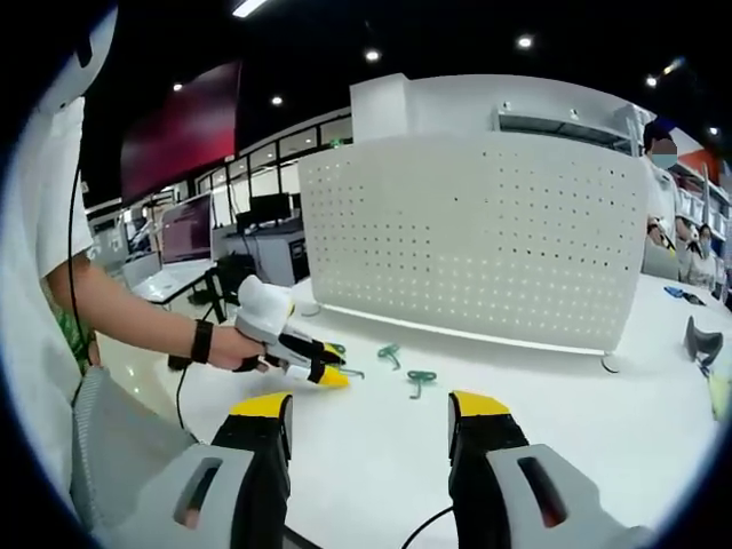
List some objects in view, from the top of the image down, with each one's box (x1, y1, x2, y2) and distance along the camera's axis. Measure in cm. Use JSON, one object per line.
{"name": "white pegboard", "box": [299, 133, 646, 351], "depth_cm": 33.0}
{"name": "black computer monitor", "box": [249, 193, 292, 224], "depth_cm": 280.5}
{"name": "black computer monitor", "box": [236, 212, 256, 234], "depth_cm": 257.5}
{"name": "black wristband", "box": [191, 320, 214, 364], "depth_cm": 25.2}

